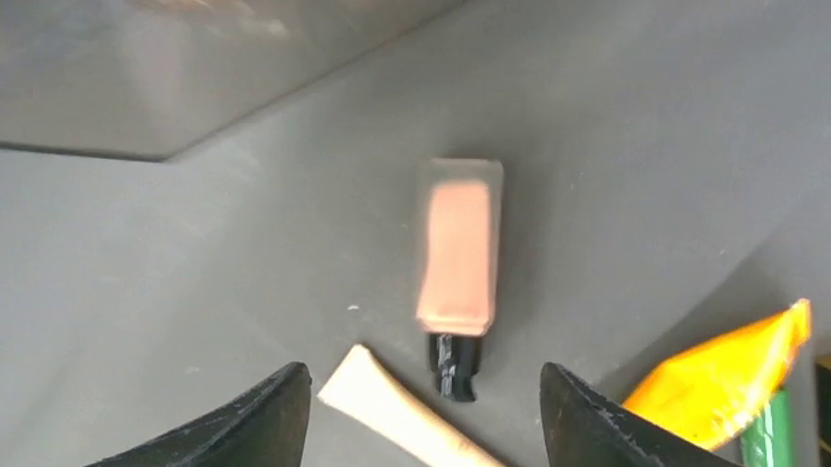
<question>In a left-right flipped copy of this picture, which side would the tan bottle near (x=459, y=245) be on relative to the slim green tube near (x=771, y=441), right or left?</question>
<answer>Right</answer>
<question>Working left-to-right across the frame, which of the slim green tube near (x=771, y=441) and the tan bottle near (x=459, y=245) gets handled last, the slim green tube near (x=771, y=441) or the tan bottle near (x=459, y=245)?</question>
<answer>The slim green tube</answer>
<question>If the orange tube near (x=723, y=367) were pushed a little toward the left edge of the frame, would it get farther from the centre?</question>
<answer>No</answer>
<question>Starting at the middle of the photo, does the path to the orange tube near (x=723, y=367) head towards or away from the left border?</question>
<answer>Away from</answer>
